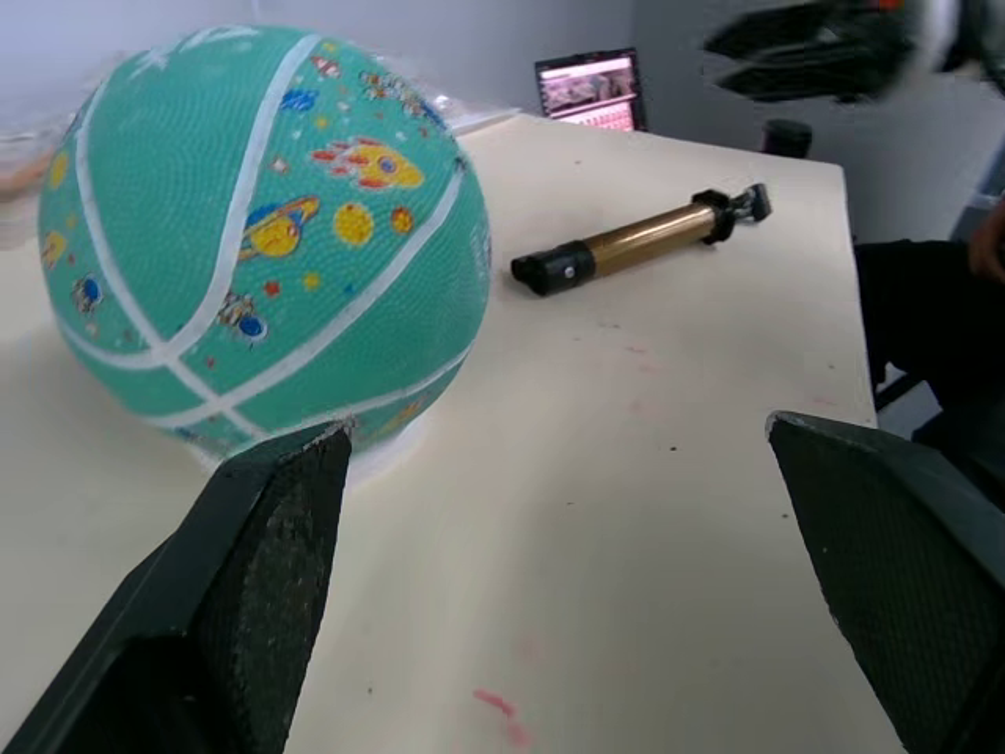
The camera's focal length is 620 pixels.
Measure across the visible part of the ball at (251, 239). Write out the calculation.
Actual size ≈ 14.7 cm
Endpoints: (41, 254), (487, 224)
Size in the image = sqrt((487 - 41)^2 + (254 - 224)^2) = 447 px
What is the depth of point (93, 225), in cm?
17.7
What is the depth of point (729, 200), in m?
0.47
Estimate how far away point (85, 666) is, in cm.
5.4
